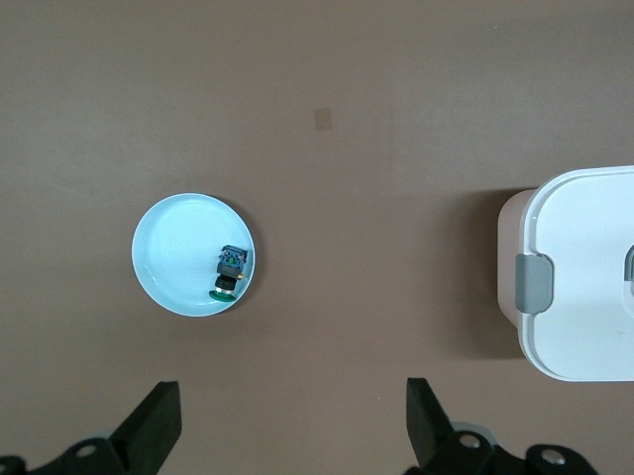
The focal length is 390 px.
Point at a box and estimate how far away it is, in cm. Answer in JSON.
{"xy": [580, 278], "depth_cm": 40.6}
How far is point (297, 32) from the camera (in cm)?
53.7
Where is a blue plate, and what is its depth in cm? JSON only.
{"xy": [178, 252], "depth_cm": 58.4}
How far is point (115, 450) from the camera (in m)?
0.106
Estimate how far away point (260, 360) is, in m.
0.602
